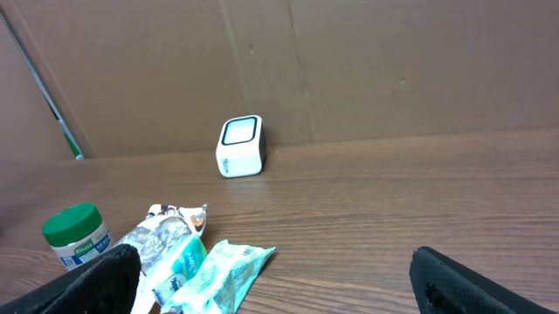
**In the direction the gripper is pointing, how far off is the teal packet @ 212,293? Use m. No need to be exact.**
0.12 m

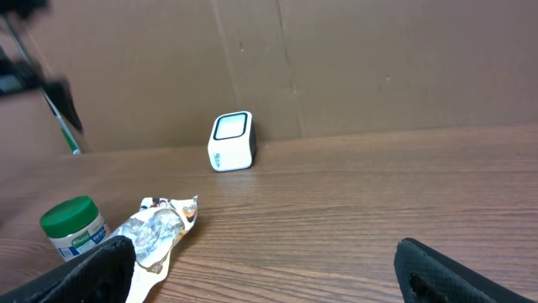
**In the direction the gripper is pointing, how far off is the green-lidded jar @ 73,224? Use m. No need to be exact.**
0.22 m

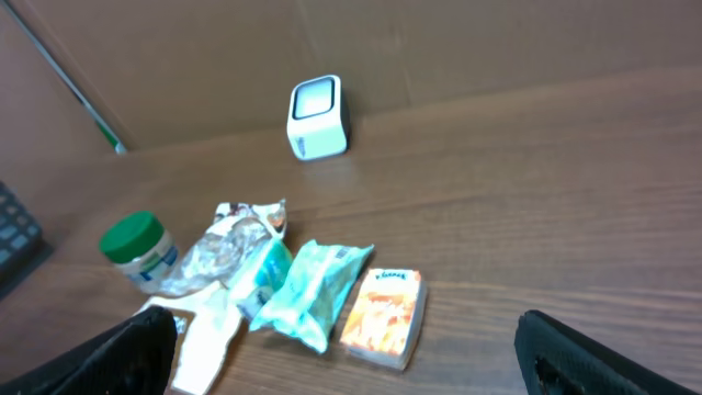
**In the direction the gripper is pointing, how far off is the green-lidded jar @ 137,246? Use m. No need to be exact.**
0.26 m

